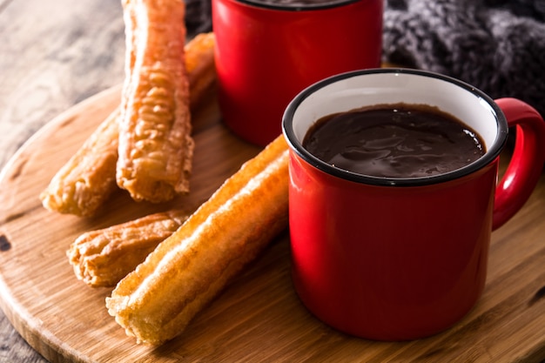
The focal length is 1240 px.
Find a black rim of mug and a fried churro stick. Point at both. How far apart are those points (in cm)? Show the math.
Black rim of mug: at (393, 181), depth ≈ 43.3 cm
Fried churro stick: at (205, 251), depth ≈ 48.1 cm
Difference in the image plane ≈ 7.3 cm
Depth difference = 48.1 - 43.3 = 4.8 cm
Total distance = √(difference in the image plane² + depth difference²) = √(7.3² + 4.8²) = 8.7 cm
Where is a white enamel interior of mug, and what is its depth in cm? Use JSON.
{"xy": [396, 93], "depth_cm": 49.7}
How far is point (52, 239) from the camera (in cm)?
53.2
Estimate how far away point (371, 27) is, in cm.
56.4
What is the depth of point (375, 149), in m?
0.47
